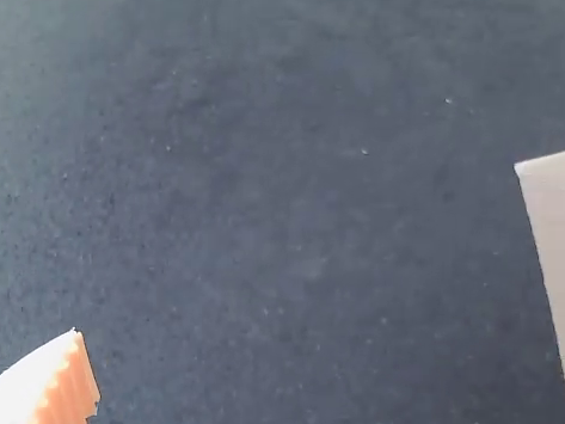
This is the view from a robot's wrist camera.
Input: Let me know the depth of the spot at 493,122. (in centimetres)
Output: Roughly 35.4 cm.
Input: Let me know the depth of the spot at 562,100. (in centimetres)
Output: Roughly 36.4 cm.
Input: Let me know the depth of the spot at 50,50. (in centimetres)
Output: Roughly 38.8 cm.
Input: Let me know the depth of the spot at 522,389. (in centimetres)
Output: Roughly 27.7 cm.
